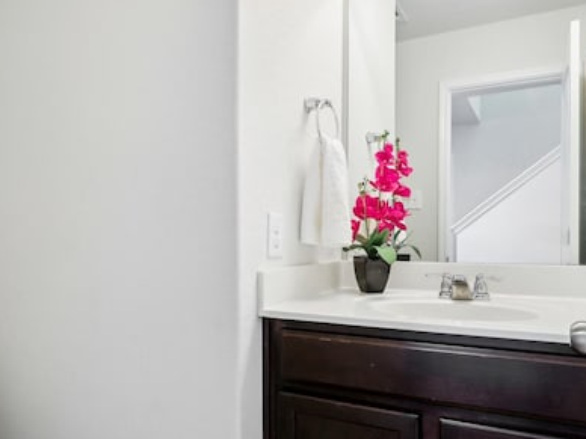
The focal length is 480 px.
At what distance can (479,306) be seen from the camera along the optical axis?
4.71ft

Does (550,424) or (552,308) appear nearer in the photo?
(550,424)

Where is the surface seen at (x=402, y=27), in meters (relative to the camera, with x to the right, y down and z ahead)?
(0.42, -0.72, 1.81)

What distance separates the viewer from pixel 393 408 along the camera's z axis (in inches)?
44.4

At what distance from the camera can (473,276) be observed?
1.62 m

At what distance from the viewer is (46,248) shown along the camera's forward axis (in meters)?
1.62

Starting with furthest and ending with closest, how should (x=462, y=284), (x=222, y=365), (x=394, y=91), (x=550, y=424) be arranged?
(x=394, y=91) > (x=462, y=284) > (x=222, y=365) > (x=550, y=424)

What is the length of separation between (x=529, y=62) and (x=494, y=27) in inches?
7.1

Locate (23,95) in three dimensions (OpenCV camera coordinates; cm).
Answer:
(-94, -43, 171)

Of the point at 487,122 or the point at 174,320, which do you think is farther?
the point at 487,122

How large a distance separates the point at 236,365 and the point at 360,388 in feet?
1.05

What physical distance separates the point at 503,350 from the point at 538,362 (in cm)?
7

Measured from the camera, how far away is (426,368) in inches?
42.7

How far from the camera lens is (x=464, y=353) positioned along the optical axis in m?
1.05

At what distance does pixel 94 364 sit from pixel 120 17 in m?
1.06

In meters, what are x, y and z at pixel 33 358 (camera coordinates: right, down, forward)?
(-0.89, 0.48, 1.65)

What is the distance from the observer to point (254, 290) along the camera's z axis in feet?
4.24

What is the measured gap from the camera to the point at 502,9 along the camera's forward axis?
1641mm

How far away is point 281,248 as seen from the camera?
1419 mm

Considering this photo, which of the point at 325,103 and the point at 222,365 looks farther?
the point at 325,103

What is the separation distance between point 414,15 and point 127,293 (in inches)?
55.4

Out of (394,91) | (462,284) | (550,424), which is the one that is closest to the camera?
(550,424)

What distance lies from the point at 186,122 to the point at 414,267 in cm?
96
